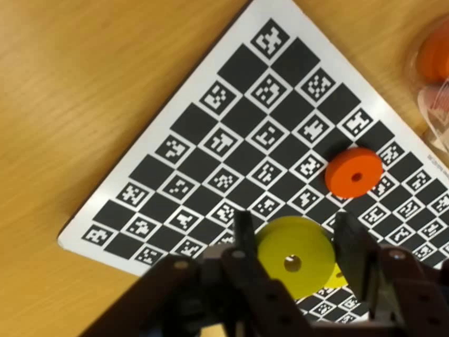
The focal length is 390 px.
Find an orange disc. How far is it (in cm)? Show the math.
Position in the image: (342, 177)
Edges: (332, 194), (374, 152)
Size in pixels = √((374 − 332)² + (194 − 152)²) = 59 px
Real size ≈ 3.7 cm
Distance from the camera = focal length × real size / size in pixels = 390 × 3.7 / 59 = 24.5 cm
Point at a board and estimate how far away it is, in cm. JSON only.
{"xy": [213, 149], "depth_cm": 22.6}
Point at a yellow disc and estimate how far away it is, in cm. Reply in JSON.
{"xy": [279, 260], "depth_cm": 15.9}
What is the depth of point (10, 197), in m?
0.242
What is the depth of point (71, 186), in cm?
24.4
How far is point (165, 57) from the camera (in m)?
0.199
